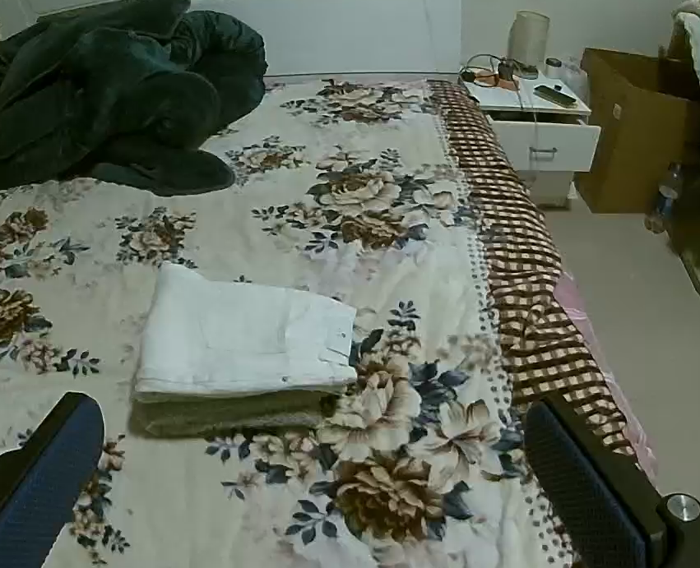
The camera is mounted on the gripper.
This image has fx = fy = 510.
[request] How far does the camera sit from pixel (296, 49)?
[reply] Somewhere near 64.1 inches.
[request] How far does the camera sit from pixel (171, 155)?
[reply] Somewhere near 45.0 inches.
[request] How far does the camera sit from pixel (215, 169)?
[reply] Somewhere near 45.6 inches.
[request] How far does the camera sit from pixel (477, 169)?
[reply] Somewhere near 47.5 inches.
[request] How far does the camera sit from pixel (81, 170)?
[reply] Somewhere near 45.5 inches.
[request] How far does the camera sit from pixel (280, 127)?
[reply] Somewhere near 53.4 inches.
